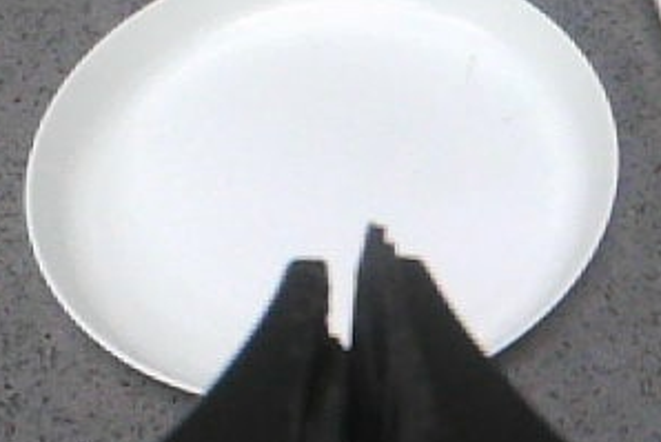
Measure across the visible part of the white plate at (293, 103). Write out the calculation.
Actual span ≈ 18.5 cm
Opposite edges: (24, 202), (614, 122)
Span in pixels = √((614 − 24)² + (202 − 122)²) = 595 px
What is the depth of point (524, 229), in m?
0.337
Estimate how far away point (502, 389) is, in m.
0.089
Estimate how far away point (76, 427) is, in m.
0.304
